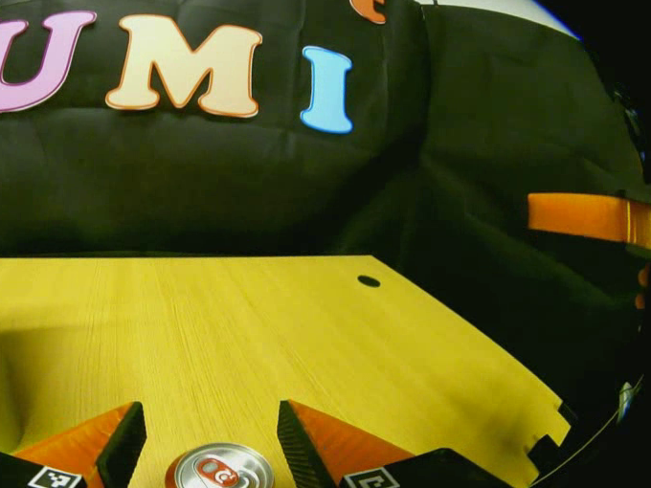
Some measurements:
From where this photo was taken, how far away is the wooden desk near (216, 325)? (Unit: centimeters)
The range from the camera to the wooden desk near (216, 325) is 36.5 centimeters.
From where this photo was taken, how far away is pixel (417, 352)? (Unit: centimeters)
The range from the camera to pixel (417, 352) is 42.5 centimeters.
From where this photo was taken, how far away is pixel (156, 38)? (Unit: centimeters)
The range from the camera to pixel (156, 38) is 40.0 centimeters.
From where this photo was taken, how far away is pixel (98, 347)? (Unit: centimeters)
The range from the camera to pixel (98, 347) is 24.7 centimeters.
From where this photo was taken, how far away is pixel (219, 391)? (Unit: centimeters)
The range from the camera to pixel (219, 391) is 25.7 centimeters.
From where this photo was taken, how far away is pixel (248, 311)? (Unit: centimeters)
The range from the camera to pixel (248, 311) is 42.2 centimeters.
